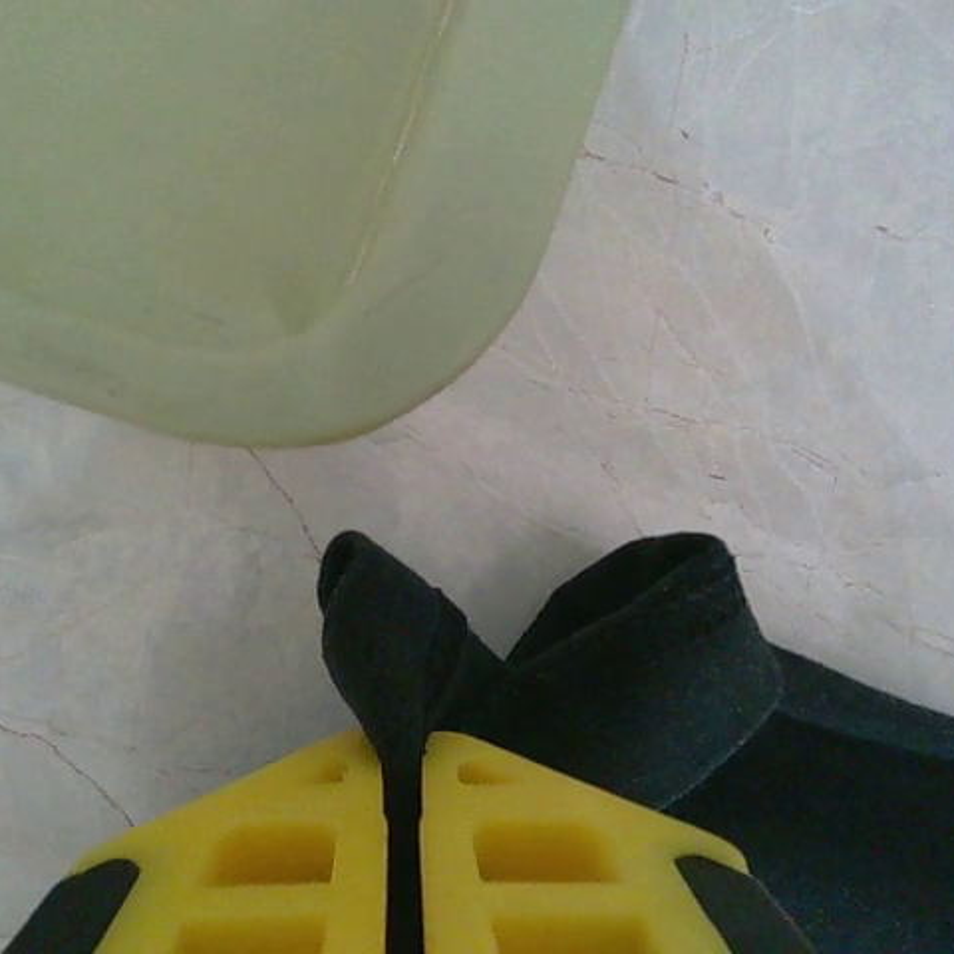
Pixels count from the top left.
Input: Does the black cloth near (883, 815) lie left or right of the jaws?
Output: Right.
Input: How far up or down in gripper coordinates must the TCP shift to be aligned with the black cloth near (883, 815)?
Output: 0.041 metres down.
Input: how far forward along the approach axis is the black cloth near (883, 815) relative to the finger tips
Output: 0.028 metres.
